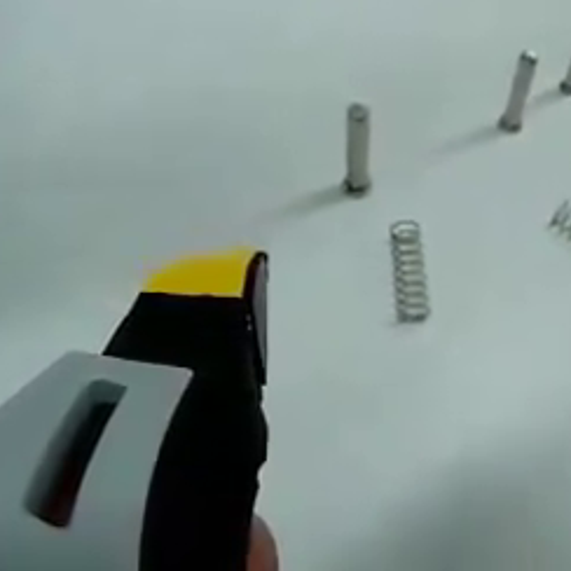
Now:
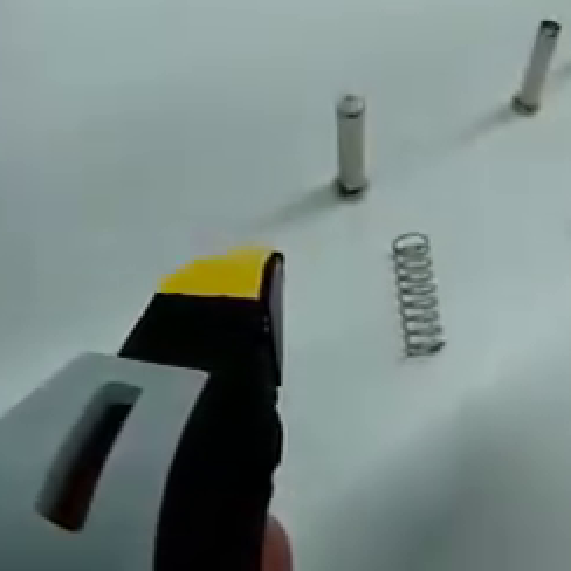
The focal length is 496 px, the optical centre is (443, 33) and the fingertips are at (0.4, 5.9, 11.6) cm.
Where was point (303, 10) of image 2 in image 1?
[314, 37]
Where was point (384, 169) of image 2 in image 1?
[386, 172]
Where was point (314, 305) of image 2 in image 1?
[315, 293]
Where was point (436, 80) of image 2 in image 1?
[431, 101]
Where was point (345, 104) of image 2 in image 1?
[353, 110]
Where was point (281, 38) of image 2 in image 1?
[295, 60]
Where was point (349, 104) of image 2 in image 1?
[356, 110]
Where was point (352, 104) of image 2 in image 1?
[358, 110]
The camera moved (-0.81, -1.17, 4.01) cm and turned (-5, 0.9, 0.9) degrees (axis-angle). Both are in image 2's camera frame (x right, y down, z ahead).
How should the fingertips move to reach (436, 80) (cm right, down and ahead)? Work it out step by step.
Same point in image 1: (431, 101)
Lens distortion: small
With the camera's turn undone = (431, 101) rotated by (5, -0.9, -0.9) degrees = (424, 58)
Parallax in y = 58 - 80 = -22 px
Pixels from centre = 58 - 33 = 25 px
Depth = (focal length * move down - pixels from centre * move ahead) / parallax = (496 * (-1.17) - 25 * 4.01) / (-22) = (-580.32 - 100.25) / (-22) = -680.57 / (-22) = 30.9 cm
Right of the camera = (x - centre x) * depth / focal length = (436 - 443) * 30.9 / 496 = -0.4 cm
Down from the camera = (y - centre y) * depth / focal length = (80 - 33) * 30.9 / 496 = 2.9 cm
From the fingertips = (right, down, depth) - fingertips = (-0.4, 2.9, 30.9) - (0.4, 5.9, 11.6) = (-0.8, -3.0, 19.3) cm
Would closing now pinch that exact spot? no
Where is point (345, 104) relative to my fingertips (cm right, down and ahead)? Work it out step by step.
Same point in image 1: (353, 110)
Lens distortion: small
With the camera's turn undone = (353, 110) rotated by (5, -0.9, -0.9) degrees = (347, 68)
Parallax in y = 68 - 104 = -36 px
Pixels from centre = 68 - 33 = 35 px
Depth = (focal length * move down - pixels from centre * move ahead) / parallax = (496 * (-1.17) - 35 * 4.01) / (-36) = (-580.32 - 140.35) / (-36) = -720.67 / (-36) = 20.0 cm
Right of the camera = (x - centre x) * depth / focal length = (345 - 443) * 20.0 / 496 = -4.0 cm
Down from the camera = (y - centre y) * depth / focal length = (104 - 33) * 20.0 / 496 = 2.9 cm
From the fingertips = (right, down, depth) - fingertips = (-4.0, 2.9, 20.0) - (0.4, 5.9, 11.6) = (-4.4, -3.0, 8.4) cm
Would closing now pinch that exact spot? no
